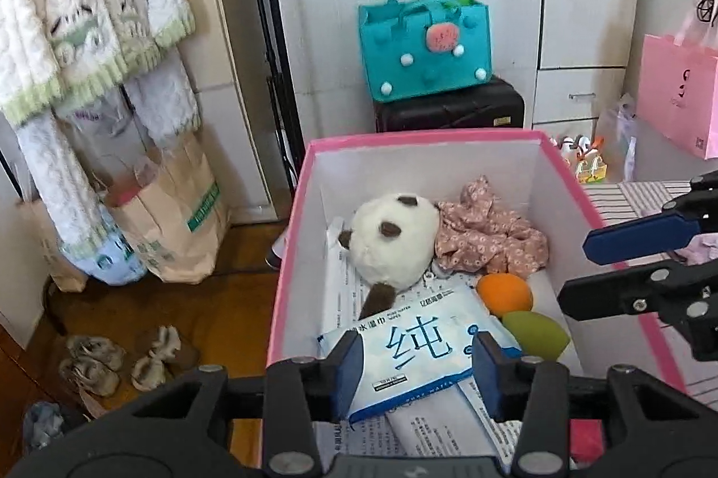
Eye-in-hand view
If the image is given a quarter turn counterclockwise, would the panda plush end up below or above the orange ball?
below
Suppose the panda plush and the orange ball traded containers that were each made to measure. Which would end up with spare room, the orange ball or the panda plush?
the orange ball
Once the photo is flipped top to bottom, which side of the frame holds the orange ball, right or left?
right
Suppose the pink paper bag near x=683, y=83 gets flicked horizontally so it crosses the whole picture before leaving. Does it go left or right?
left
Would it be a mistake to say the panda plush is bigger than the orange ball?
no
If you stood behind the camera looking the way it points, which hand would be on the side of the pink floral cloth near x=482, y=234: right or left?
right
